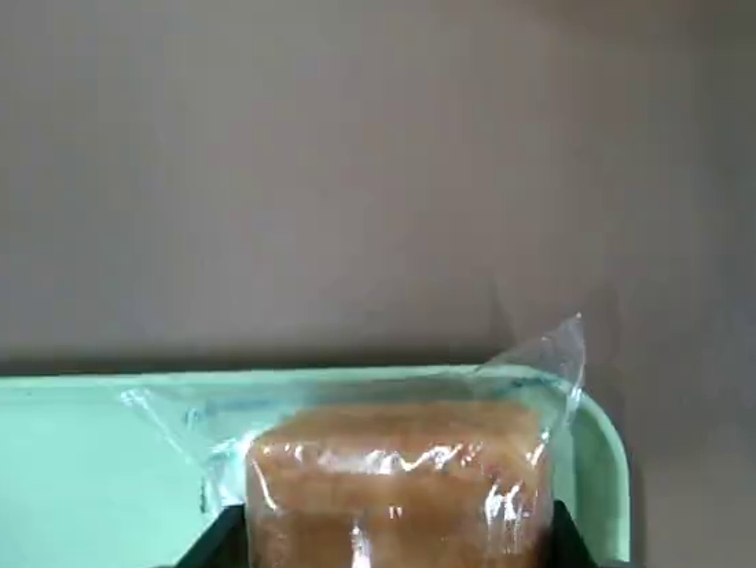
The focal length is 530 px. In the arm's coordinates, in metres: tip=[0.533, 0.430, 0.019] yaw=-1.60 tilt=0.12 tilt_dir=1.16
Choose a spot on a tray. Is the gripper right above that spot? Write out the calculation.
Tray: at (95, 499)
Where the gripper would land: (399, 509)
Gap right in the picture ≈ -0.105 m
Gap up in the picture ≈ -0.005 m
Picture right, in the arm's axes = (cos(yaw), sin(yaw)) = (cos(-1.60), sin(-1.60)) = (-0.029, -1.000)
Picture up, in the arm's axes = (-sin(yaw), cos(yaw)) = (1.000, -0.029)
Move = gap right * picture right + gap up * picture up = -0.105 * (-0.029, -1.000) + (-0.005) * (1.000, -0.029) = (-0.002, 0.105) m
Target = tip + move = (0.533, 0.430) + (-0.002, 0.105) = (0.531, 0.535) m
Length of the move = sqrt((-0.002)^2 + 0.105^2) = 0.105 m
Lined up (within 0.02 m)? 0.105 >= 0.02, so no
